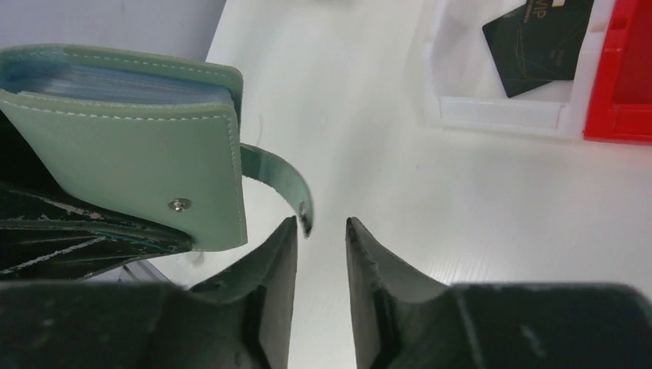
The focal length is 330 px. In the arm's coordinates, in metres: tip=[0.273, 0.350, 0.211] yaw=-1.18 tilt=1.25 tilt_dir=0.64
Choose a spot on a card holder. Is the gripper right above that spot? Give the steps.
Card holder: at (123, 115)
Spot straight below the gripper: (451, 252)
Gap right in the picture ≈ -0.010 m
Gap up in the picture ≈ 0.020 m
Picture right, in the arm's axes = (cos(yaw), sin(yaw)) = (cos(-1.18), sin(-1.18)) = (0.381, -0.925)
Picture up, in the arm's axes = (-sin(yaw), cos(yaw)) = (0.925, 0.381)
Move = gap right × picture right + gap up × picture up = -0.010 × (0.381, -0.925) + 0.020 × (0.925, 0.381) = (0.015, 0.017) m
Target = tip + move = (0.273, 0.350) + (0.015, 0.017) = (0.288, 0.367) m
Distance to move = √(0.015² + 0.017²) = 0.023 m
Lined up (within 0.02 m)? 0.023 ≥ 0.02, so no
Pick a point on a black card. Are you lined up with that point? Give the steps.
Black card: at (535, 36)
Spot straight below the gripper: (451, 252)
Gap right in the picture ≈ 0.094 m
Gap up in the picture ≈ 0.184 m
Picture right, in the arm's axes = (cos(yaw), sin(yaw)) = (cos(-1.18), sin(-1.18)) = (0.381, -0.925)
Picture up, in the arm's axes = (-sin(yaw), cos(yaw)) = (0.925, 0.381)
Move = gap right × picture right + gap up × picture up = 0.094 × (0.381, -0.925) + 0.184 × (0.925, 0.381) = (0.206, -0.017) m
Target = tip + move = (0.273, 0.350) + (0.206, -0.017) = (0.479, 0.333) m
Distance to move = √(0.206² + (-0.017)²) = 0.207 m
Lined up (within 0.02 m)? 0.207 ≥ 0.02, so no
